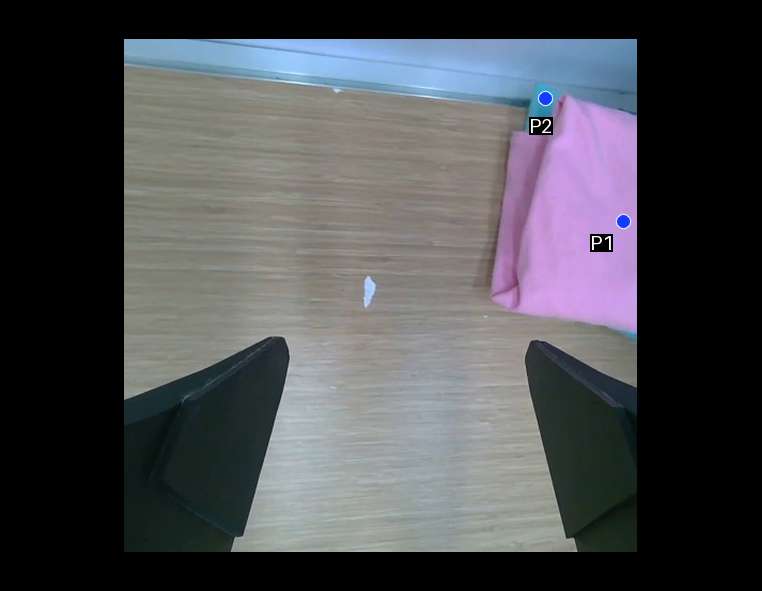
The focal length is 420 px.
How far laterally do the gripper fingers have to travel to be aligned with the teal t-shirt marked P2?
0.134 m right

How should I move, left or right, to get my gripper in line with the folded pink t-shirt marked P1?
right

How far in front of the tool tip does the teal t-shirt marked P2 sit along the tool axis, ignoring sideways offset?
0.329 m

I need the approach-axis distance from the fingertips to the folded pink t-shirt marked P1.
0.192 m

